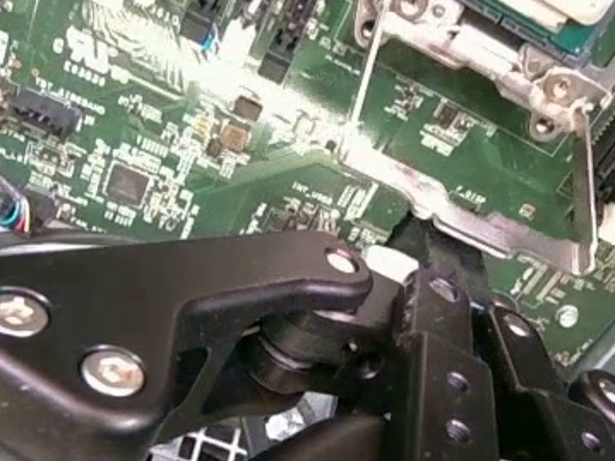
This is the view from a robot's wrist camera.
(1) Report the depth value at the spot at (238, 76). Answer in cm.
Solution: about 19.3 cm
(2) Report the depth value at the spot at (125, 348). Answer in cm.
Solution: about 7.5 cm
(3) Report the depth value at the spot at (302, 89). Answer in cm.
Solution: about 19.3 cm
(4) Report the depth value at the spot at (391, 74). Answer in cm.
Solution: about 18.8 cm
